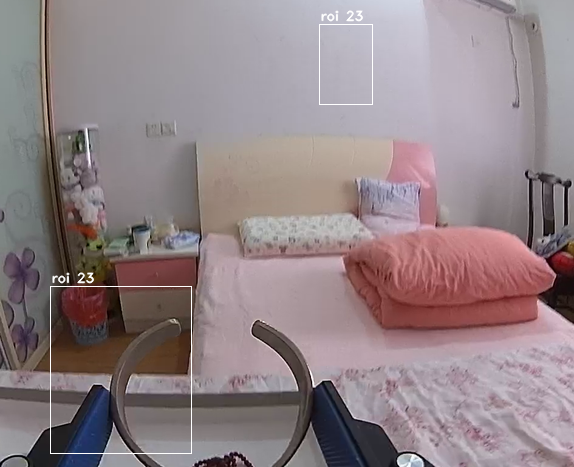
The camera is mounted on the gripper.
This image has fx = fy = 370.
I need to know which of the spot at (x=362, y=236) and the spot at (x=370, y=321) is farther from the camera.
The spot at (x=362, y=236).
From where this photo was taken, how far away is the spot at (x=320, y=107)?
2.20 m.
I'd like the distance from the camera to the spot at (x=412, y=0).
2.15 m.
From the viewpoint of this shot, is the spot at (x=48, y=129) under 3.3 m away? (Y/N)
Y.
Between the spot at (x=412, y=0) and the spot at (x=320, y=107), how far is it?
1.13 m.
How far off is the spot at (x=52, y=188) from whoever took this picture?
1.92 m.
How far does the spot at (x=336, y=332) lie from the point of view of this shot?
1.10 m.
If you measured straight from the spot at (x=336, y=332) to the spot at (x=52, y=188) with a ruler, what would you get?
1.83 m.
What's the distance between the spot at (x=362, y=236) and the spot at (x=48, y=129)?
1.88 m.
